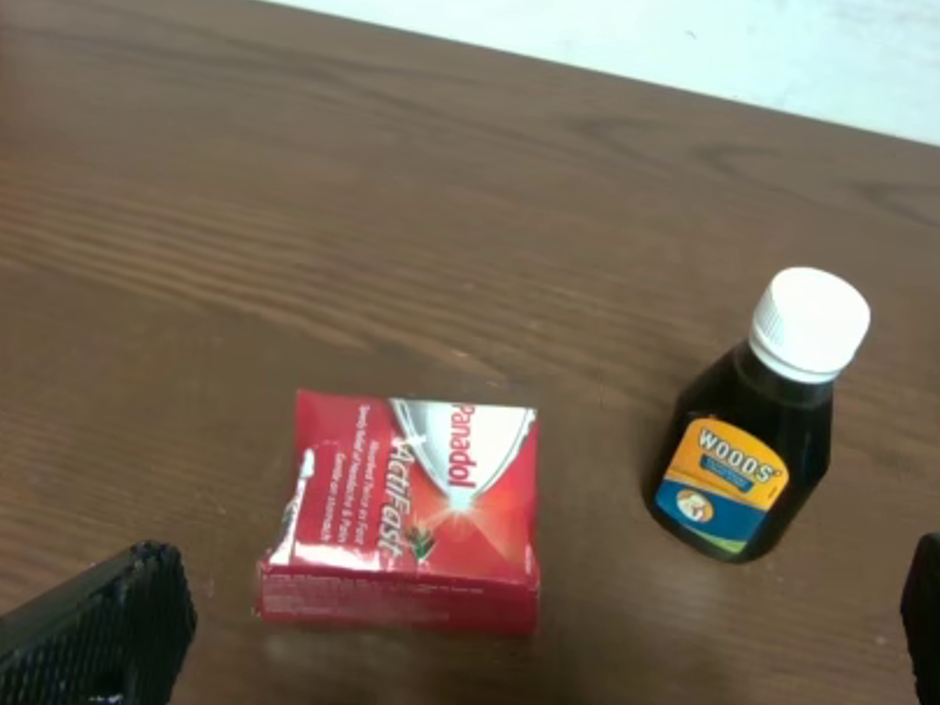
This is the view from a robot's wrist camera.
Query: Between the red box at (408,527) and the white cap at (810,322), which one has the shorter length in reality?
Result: The white cap
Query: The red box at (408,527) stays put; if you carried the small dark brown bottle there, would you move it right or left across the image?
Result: Left
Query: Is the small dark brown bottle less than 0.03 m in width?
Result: Nope
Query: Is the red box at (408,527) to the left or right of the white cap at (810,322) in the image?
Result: Left
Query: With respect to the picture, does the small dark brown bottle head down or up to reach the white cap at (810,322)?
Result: Up
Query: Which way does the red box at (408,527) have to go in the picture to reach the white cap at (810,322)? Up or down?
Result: Up
